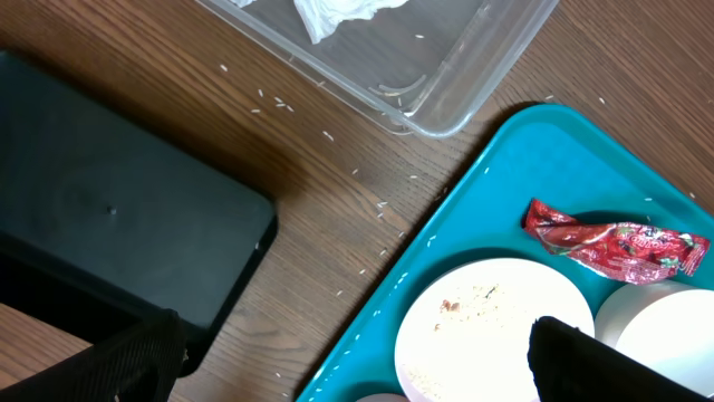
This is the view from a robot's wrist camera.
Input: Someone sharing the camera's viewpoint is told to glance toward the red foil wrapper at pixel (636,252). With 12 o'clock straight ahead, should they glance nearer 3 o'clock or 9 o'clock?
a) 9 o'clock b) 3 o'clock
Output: b)
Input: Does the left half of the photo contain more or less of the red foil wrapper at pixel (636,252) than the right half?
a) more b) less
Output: b)
